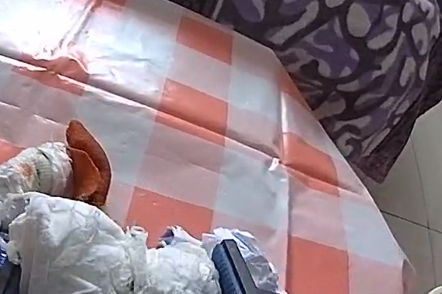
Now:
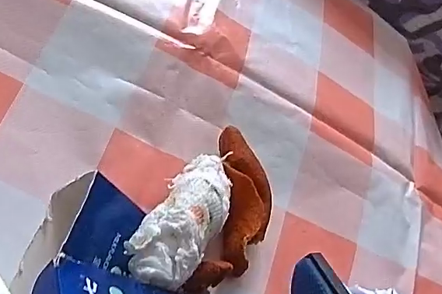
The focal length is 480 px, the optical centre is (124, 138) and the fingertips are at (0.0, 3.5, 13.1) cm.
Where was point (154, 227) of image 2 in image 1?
out of view
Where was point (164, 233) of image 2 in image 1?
out of view
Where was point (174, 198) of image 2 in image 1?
[9, 161]
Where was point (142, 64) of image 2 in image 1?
[1, 85]
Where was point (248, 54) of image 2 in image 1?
[94, 69]
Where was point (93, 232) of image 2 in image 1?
out of view
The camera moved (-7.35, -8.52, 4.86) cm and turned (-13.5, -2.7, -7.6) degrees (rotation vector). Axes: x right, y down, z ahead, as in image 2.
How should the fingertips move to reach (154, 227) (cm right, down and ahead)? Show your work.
In image 1: out of view, so can't triangulate
Estimated depth ≈ 20.6 cm
Right of the camera = (x - centre x) · depth / focal length = (154 - 124) · 20.6 / 480 = 1.3 cm
Down from the camera = (y - centre y) · depth / focal length = (227 - 138) · 20.6 / 480 = 3.8 cm
Offset = (right, down, depth) - fingertips = (1.3, 3.8, 20.6) - (0.0, 3.5, 13.1) = (1.3, 0.3, 7.5) cm
Between the fingers? no
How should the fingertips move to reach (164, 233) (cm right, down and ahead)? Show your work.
In image 1: out of view, so can't triangulate
Estimated depth ≈ 20.6 cm
Right of the camera = (x - centre x) · depth / focal length = (164 - 124) · 20.6 / 480 = 1.7 cm
Down from the camera = (y - centre y) · depth / focal length = (233 - 138) · 20.6 / 480 = 4.1 cm
Offset = (right, down, depth) - fingertips = (1.7, 4.1, 20.6) - (0.0, 3.5, 13.1) = (1.7, 0.6, 7.5) cm
Between the fingers? no
